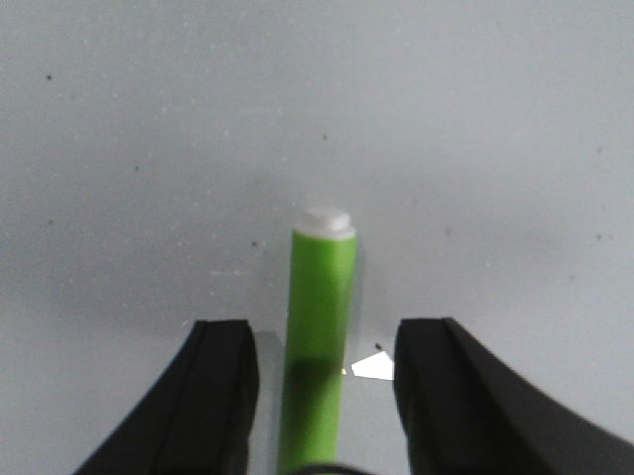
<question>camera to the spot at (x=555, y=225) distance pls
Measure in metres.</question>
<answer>0.131 metres.</answer>
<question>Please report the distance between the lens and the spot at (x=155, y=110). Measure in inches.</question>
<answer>4.9 inches.</answer>
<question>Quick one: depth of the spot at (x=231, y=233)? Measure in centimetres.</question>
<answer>12.9 centimetres.</answer>
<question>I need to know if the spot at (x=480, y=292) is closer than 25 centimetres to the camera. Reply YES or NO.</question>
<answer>YES.</answer>
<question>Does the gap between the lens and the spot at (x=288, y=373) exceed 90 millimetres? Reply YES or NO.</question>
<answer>YES.</answer>
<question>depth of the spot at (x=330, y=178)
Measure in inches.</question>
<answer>5.0 inches.</answer>
